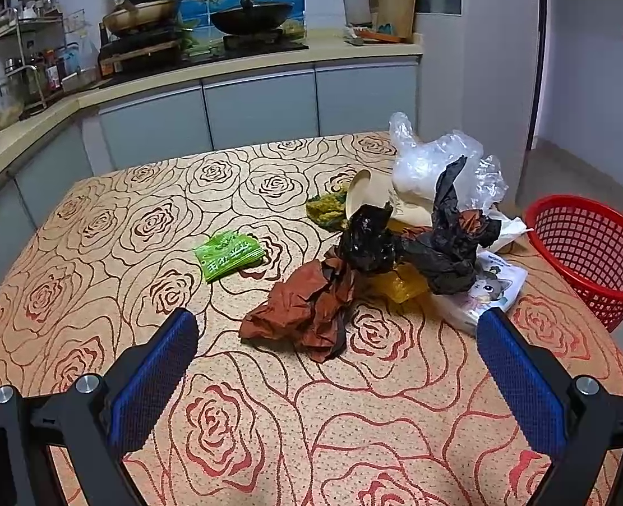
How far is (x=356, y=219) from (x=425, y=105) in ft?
3.45

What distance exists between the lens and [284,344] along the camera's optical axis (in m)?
0.26

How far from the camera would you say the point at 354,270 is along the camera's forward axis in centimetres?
25.8

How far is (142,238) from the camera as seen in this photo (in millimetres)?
386

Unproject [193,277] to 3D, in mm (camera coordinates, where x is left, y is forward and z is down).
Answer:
(117, 328, 26)

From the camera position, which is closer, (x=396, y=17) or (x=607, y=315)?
(x=607, y=315)

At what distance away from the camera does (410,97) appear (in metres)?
1.12

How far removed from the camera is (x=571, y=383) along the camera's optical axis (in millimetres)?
63

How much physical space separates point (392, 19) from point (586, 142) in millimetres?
1625

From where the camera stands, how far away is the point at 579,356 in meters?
0.20

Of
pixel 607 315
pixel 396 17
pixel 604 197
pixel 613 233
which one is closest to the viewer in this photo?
pixel 607 315

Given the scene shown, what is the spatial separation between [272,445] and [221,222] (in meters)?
0.27

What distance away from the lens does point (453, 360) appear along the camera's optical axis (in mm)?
230

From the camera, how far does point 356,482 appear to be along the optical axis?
0.17 meters

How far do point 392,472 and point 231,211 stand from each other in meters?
0.34

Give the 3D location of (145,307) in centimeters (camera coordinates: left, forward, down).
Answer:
(15.6, 29.7, 5.4)

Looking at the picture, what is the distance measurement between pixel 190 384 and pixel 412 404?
157mm

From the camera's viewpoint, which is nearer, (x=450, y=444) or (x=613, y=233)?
(x=450, y=444)

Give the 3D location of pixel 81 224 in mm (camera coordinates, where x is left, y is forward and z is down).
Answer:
(341, 429, -33)

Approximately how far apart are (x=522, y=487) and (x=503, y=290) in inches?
6.00

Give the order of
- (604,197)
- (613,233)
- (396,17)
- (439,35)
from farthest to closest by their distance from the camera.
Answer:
(604,197) → (396,17) → (439,35) → (613,233)

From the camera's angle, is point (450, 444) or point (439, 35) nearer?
point (450, 444)

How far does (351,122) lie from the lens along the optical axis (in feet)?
3.72
